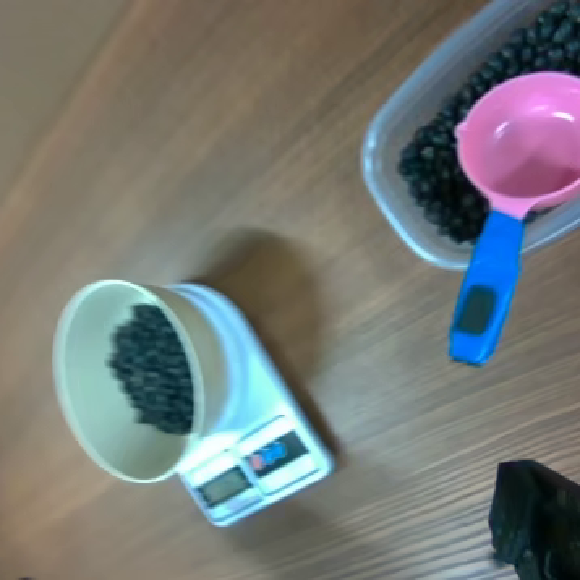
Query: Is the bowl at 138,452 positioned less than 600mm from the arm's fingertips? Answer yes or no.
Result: Yes
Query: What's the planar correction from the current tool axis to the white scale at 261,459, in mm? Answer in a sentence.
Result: It's 5mm to the right and 254mm down.
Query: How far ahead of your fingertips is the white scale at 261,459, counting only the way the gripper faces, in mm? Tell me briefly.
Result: Roughly 286mm.
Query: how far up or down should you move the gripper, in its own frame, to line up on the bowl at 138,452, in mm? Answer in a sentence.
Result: It's 252mm down in the gripper's frame.
